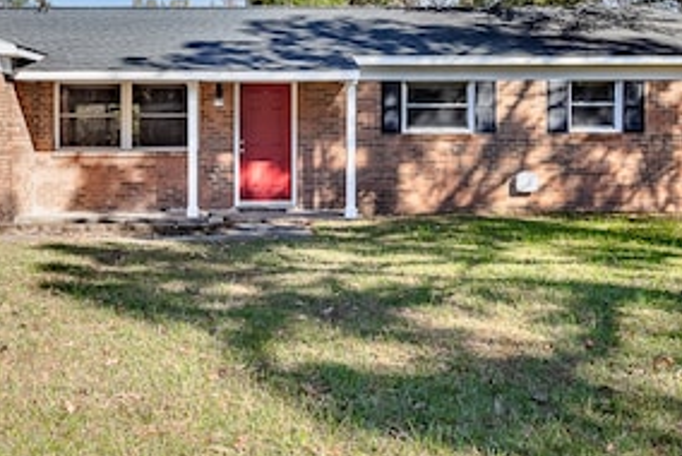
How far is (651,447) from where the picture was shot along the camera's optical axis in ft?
14.1

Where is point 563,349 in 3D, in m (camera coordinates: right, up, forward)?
(1.51, -0.81, 5.92)

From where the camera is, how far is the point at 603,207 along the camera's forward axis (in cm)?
1451

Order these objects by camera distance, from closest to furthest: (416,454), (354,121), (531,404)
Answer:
(416,454) → (531,404) → (354,121)

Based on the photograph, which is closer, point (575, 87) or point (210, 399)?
point (210, 399)

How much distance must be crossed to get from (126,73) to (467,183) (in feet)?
19.8

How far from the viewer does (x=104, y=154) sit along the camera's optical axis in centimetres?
1341

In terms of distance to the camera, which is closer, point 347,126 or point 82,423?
point 82,423

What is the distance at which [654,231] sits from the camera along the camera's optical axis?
12.1 m

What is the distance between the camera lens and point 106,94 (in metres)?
13.4

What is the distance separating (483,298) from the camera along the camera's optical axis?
7.40 meters

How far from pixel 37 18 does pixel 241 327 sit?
38.1 ft

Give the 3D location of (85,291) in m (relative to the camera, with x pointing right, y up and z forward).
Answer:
(-2.39, -0.59, 7.49)

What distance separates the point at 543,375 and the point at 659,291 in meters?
2.96

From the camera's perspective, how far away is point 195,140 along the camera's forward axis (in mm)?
13161

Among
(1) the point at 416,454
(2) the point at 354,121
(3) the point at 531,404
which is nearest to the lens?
(1) the point at 416,454

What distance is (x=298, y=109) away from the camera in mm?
14032

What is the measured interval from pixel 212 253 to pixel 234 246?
0.65 meters

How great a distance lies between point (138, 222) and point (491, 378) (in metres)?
8.22

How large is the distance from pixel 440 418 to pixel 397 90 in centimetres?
982

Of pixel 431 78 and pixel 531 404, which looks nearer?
pixel 531 404

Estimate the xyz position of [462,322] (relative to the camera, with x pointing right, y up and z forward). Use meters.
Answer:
(0.92, -0.72, 6.58)

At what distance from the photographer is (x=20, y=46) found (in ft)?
39.7
